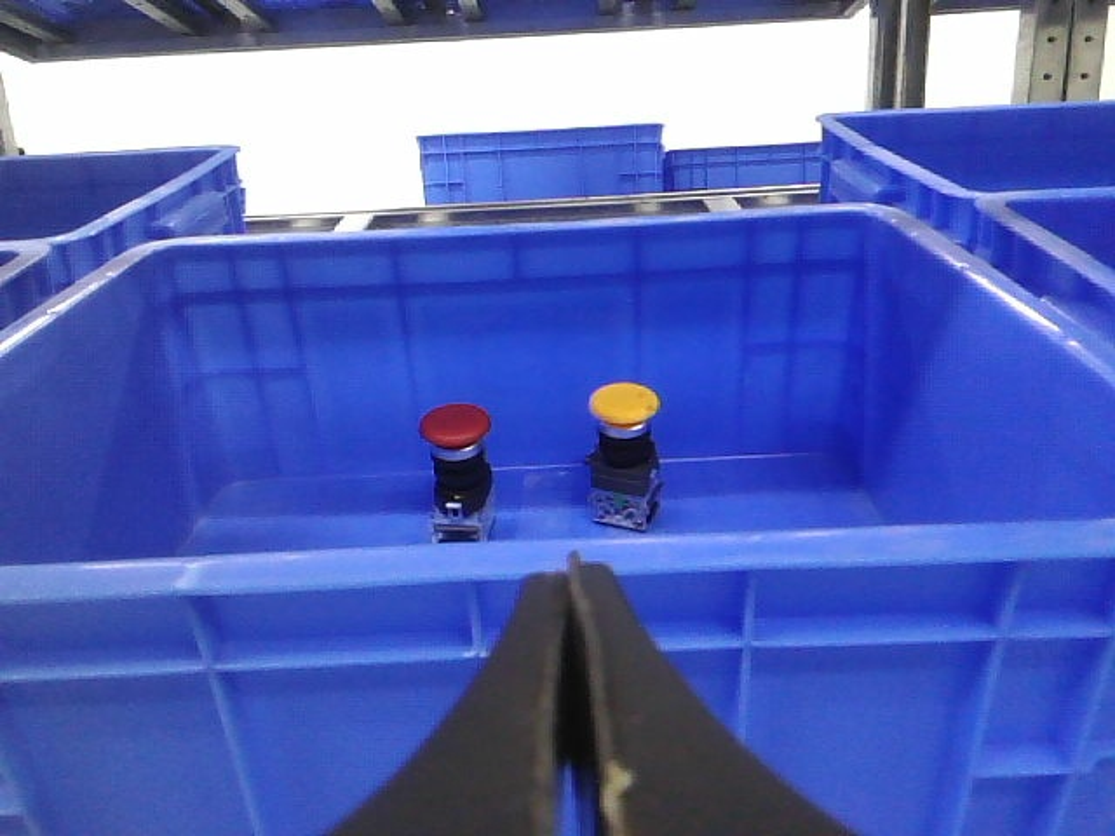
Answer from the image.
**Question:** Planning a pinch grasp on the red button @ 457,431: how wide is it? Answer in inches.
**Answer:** Close to 1.5 in.

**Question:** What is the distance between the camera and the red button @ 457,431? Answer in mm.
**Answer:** I'd estimate 458 mm.

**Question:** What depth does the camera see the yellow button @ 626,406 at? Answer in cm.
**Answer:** It's 46.7 cm away.

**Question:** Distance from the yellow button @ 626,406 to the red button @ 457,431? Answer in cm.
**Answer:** The distance is about 9.2 cm.

